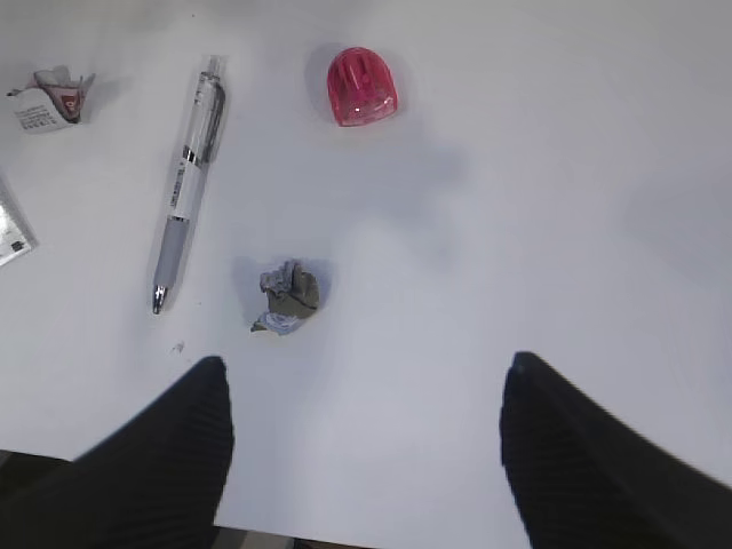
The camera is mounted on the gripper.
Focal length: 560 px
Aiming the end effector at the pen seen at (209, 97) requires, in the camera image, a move up.
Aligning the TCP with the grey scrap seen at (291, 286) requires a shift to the left.
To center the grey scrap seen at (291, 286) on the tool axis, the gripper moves 36 millimeters left and 70 millimeters down.
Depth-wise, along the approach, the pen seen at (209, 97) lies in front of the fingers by 230 millimeters.
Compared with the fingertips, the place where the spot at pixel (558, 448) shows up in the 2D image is lower.
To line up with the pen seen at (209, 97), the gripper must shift left.
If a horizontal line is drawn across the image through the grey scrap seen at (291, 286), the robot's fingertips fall below it.
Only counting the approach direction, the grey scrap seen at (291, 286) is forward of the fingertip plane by 172 millimeters.
